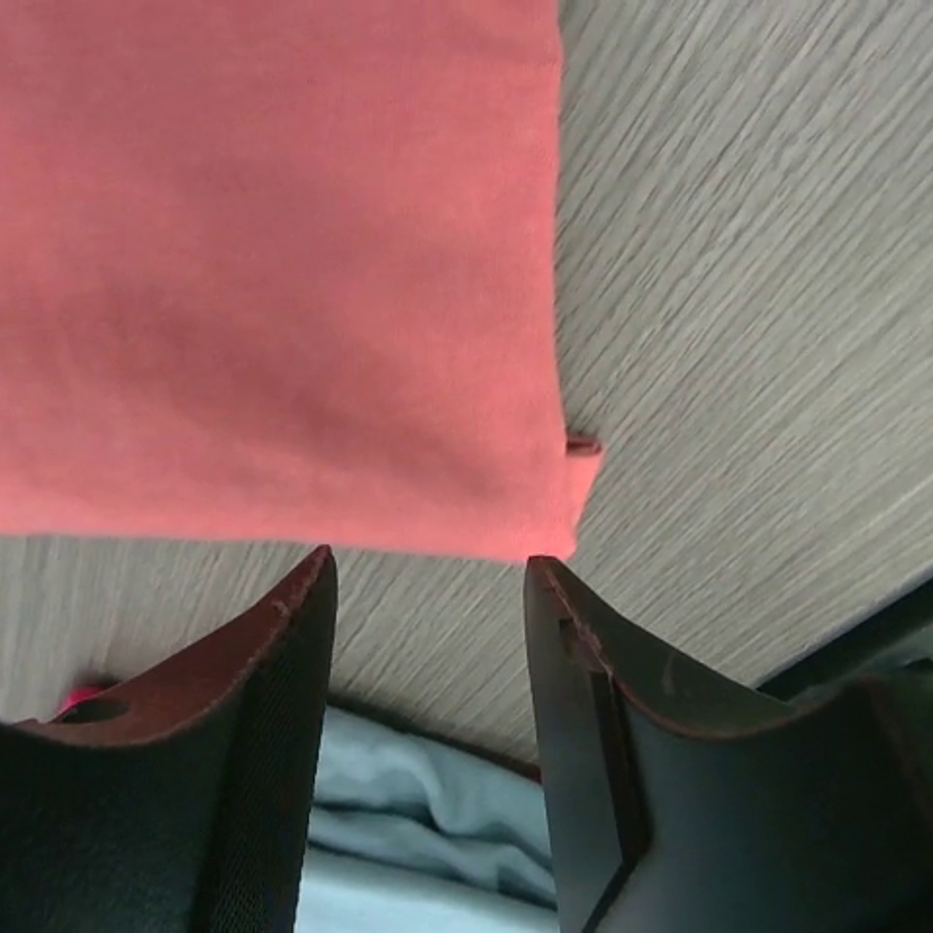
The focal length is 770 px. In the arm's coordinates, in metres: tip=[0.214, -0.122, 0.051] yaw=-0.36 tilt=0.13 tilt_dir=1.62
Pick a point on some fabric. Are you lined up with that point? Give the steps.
Fabric: pixel (189, 271)
Spot straight below the gripper: (446, 429)
Gap right in the image ≈ -0.052 m
Gap up in the image ≈ 0.040 m
Image right, in the arm's axes = (cos(yaw), sin(yaw)) = (cos(-0.36), sin(-0.36)) = (0.936, -0.352)
Image up, in the arm's axes = (-sin(yaw), cos(yaw)) = (0.352, 0.936)
Move = gap right × image right + gap up × image up = -0.052 × (0.936, -0.352) + 0.040 × (0.352, 0.936) = (-0.035, 0.056) m
Goal = tip + move = (0.214, -0.122) + (-0.035, 0.056) = (0.179, -0.066) m
Distance to move = √((-0.035)² + 0.056²) = 0.066 m
Lined up (within 0.02 m)? 0.066 ≥ 0.02, so no
